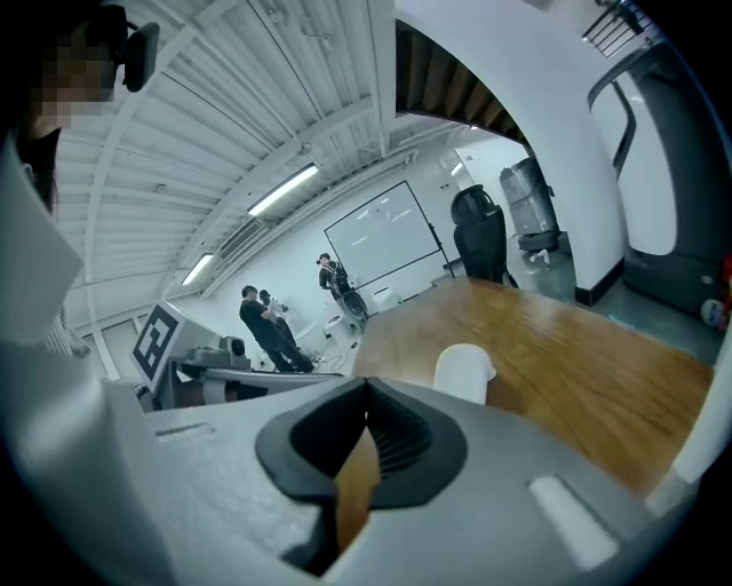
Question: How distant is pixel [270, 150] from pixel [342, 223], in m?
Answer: Roughly 1.4 m.

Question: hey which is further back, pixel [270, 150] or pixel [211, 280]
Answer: Pixel [211, 280] is the farther one.

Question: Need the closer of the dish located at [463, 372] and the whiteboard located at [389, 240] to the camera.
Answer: The dish is nearer the lens.

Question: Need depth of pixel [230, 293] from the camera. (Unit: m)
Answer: Approximately 3.8 m.

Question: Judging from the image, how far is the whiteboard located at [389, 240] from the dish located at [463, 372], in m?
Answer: My estimate is 1.9 m.

